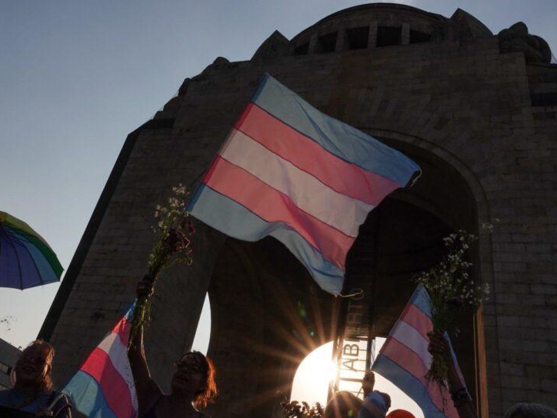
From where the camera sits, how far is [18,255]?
251 inches

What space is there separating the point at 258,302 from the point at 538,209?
1045 centimetres

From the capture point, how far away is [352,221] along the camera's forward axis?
462 cm

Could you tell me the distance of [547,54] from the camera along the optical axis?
1195 cm

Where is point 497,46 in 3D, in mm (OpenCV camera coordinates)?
(4936, -3662, 11242)

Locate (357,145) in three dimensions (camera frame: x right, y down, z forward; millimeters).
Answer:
(823, -667, 5134)

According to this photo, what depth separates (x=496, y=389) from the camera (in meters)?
7.02

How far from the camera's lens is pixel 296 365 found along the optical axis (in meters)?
17.1

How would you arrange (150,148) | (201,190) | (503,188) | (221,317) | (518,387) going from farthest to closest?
(221,317), (150,148), (503,188), (518,387), (201,190)

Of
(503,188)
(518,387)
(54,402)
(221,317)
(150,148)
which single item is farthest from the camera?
(221,317)

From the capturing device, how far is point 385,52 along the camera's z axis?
12.0 m

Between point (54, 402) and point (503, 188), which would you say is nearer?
point (54, 402)

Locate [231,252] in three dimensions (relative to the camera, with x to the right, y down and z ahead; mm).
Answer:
(-1531, 1438, 15790)

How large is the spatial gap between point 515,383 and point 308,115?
4993 millimetres

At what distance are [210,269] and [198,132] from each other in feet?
10.9

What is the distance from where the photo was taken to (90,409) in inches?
167

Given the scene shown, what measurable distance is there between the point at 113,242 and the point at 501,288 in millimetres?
7600

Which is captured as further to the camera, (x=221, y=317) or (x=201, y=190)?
(x=221, y=317)

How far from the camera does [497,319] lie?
760 centimetres

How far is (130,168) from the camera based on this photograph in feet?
38.4

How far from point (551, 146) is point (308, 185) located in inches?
258

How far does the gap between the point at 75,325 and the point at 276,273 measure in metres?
8.50

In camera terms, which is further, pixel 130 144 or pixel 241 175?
pixel 130 144
